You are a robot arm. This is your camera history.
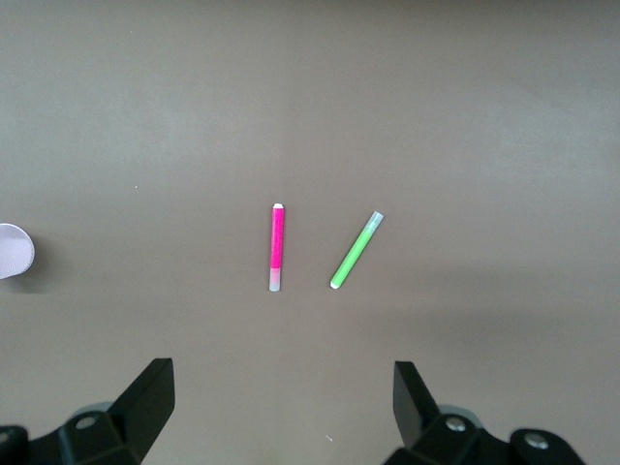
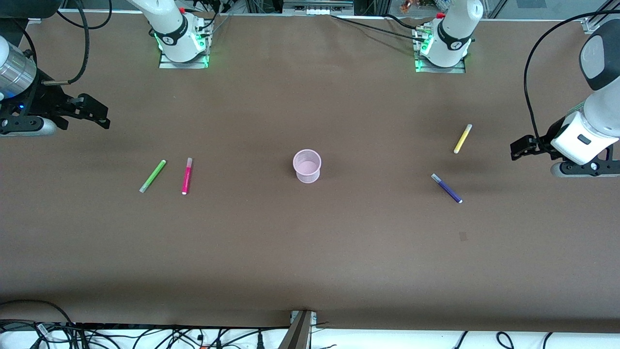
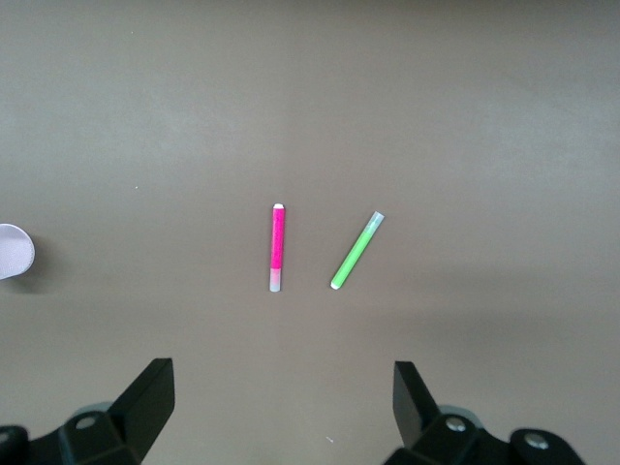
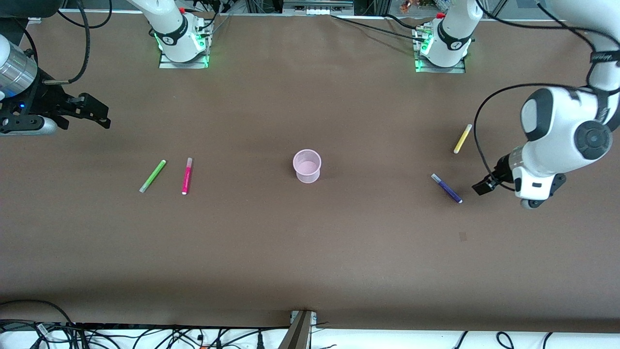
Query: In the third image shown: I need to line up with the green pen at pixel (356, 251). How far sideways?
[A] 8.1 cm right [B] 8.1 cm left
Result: A
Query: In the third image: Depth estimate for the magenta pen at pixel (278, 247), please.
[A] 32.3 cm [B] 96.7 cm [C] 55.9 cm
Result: C
